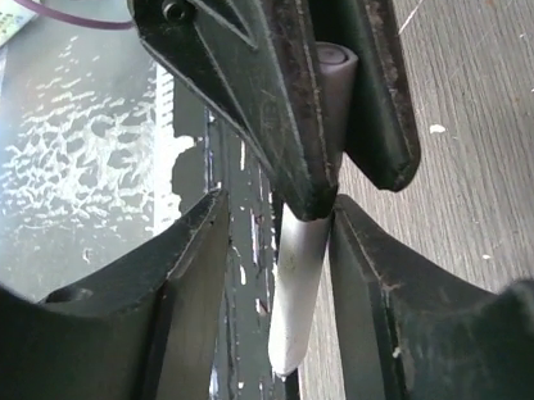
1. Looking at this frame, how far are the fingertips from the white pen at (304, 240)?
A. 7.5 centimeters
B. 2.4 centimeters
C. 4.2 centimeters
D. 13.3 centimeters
B
